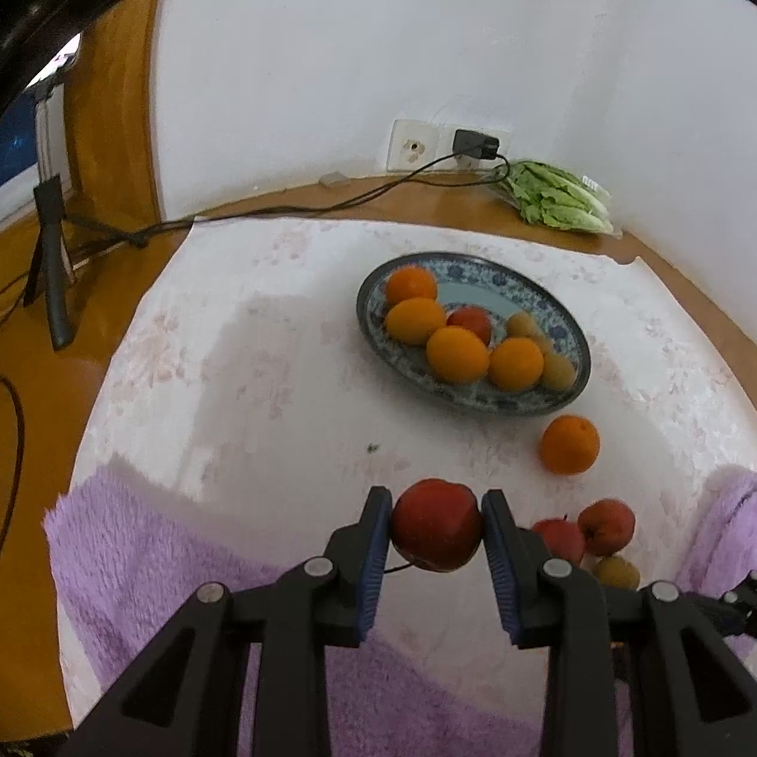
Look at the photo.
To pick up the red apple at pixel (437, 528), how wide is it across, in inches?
1.1
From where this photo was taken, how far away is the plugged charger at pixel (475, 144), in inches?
18.0
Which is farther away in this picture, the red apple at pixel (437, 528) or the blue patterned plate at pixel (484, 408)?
blue patterned plate
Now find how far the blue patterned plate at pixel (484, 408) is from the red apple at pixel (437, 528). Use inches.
4.6
